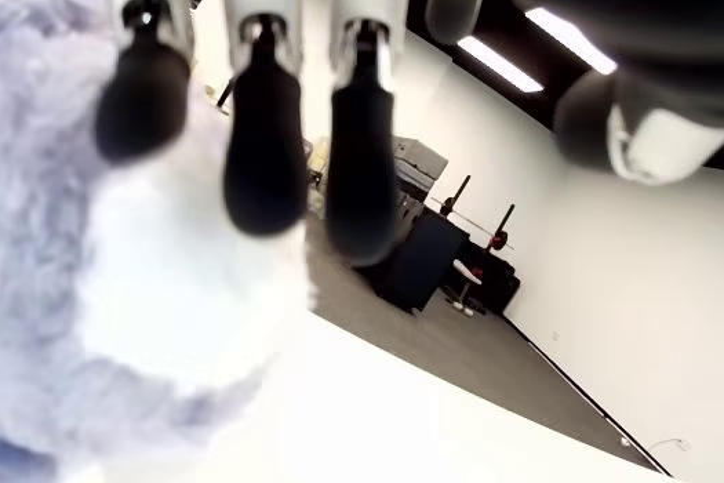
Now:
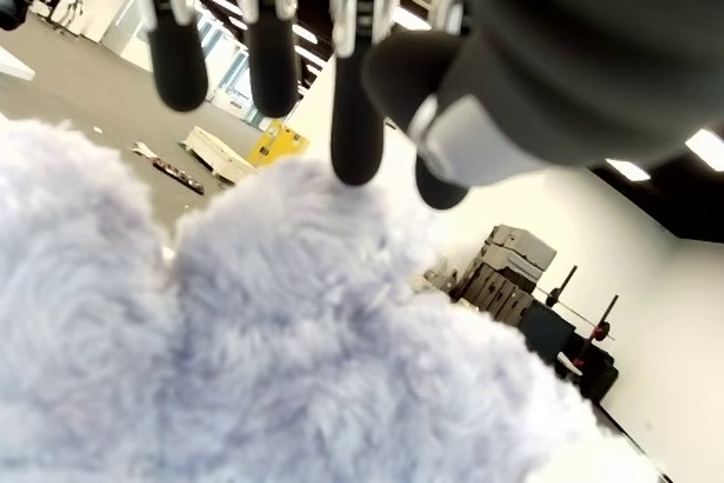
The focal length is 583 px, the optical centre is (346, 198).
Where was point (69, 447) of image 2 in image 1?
out of view
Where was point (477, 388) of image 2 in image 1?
[70, 72]
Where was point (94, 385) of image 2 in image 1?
out of view
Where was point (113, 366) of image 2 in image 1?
out of view
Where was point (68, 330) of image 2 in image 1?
out of view
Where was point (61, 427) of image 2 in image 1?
out of view
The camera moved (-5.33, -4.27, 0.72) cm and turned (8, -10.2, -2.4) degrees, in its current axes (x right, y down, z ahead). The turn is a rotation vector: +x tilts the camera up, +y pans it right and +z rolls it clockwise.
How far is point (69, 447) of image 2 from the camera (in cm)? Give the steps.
Same point in image 1: out of view, so can't triangulate
Depth by eye ≈ 6.3 cm
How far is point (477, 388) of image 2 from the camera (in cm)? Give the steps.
Same point in image 1: (70, 72)
Lens distortion: too large to triangulate
Depth by eye ≈ 9.3 cm
